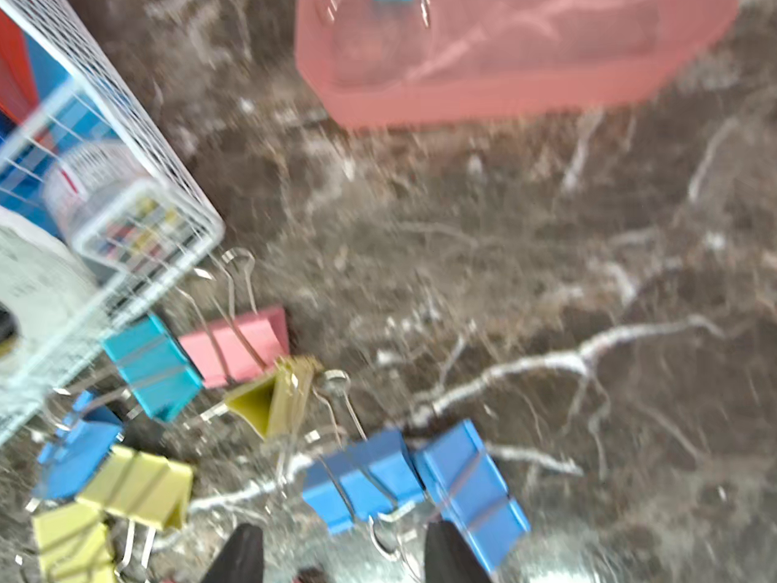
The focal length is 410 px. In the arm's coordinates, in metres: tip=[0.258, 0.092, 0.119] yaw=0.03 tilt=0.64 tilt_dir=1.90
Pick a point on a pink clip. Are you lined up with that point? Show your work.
Pink clip: at (262, 327)
Where the gripper would land if lowered vertically: (387, 461)
Error right in the image ≈ -0.062 m
Error up in the image ≈ 0.059 m
Image right, in the arm's axes = (cos(yaw), sin(yaw)) = (cos(0.03), sin(0.03)) = (1.000, 0.030)
Image up, in the arm's axes = (-sin(yaw), cos(yaw)) = (-0.030, 1.000)
Move = error right × image right + error up × image up = -0.062 × (1.000, 0.030) + 0.059 × (-0.030, 1.000) = (-0.064, 0.057) m
Target = tip + move = (0.258, 0.092) + (-0.064, 0.057) = (0.194, 0.149) m
Length of the move = √((-0.064)² + 0.057²) = 0.086 m
Lined up (within 0.02 m)? 0.086 ≥ 0.02, so no
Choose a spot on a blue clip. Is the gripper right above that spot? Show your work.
Blue clip: at (454, 465)
Where the gripper would land if lowered vertically: (387, 461)
Error right in the image ≈ 0.030 m
Error up in the image ≈ -0.002 m
Image right, in the arm's axes = (cos(yaw), sin(yaw)) = (cos(0.03), sin(0.03)) = (1.000, 0.030)
Image up, in the arm's axes = (-sin(yaw), cos(yaw)) = (-0.030, 1.000)
Move = error right × image right + error up × image up = 0.030 × (1.000, 0.030) + (-0.002) × (-0.030, 1.000) = (0.030, -0.001) m
Target = tip + move = (0.258, 0.092) + (0.030, -0.001) = (0.288, 0.091) m
Length of the move = √(0.030² + (-0.001)²) = 0.030 m
Lined up (within 0.02 m)? 0.030 ≥ 0.02, so no
